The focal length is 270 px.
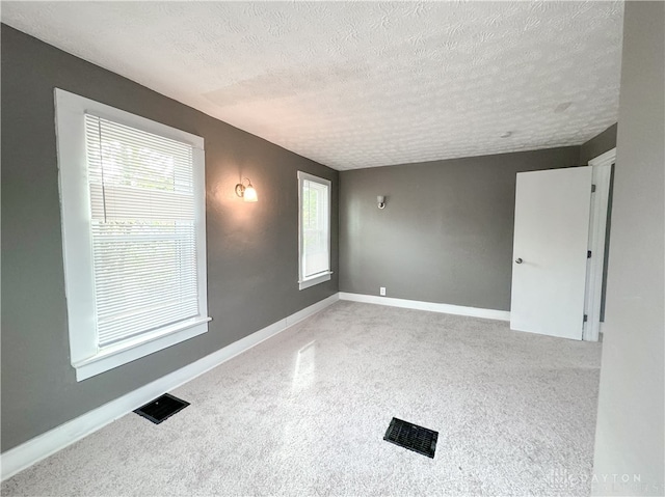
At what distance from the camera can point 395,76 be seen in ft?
6.01

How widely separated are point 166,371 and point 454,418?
89.4 inches

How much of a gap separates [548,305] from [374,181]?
3.01 meters

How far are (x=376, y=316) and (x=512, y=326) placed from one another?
1.80 metres

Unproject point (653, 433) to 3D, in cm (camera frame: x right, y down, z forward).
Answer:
(97, 56, 82)

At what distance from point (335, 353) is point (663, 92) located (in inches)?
111

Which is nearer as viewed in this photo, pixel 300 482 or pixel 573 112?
pixel 300 482

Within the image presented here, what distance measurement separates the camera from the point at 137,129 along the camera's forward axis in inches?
77.4

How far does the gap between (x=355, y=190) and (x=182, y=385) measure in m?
3.74

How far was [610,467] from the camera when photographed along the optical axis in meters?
1.01

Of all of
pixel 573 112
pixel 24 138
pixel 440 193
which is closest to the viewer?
pixel 24 138

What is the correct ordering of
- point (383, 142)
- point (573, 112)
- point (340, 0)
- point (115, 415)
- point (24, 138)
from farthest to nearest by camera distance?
point (383, 142) → point (573, 112) → point (115, 415) → point (24, 138) → point (340, 0)

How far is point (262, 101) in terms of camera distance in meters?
2.21

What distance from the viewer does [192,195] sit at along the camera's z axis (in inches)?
93.0

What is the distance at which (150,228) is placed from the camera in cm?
206

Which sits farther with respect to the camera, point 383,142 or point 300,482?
point 383,142

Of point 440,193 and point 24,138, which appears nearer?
point 24,138

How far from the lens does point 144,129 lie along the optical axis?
79.0 inches

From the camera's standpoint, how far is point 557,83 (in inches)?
75.5

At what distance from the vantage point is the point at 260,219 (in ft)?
10.3

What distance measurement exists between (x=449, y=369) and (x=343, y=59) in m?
2.71

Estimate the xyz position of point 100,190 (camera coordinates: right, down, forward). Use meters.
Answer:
(-1.53, -0.38, 1.78)

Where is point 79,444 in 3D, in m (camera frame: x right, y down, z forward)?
(-1.59, 1.23, 1.69)
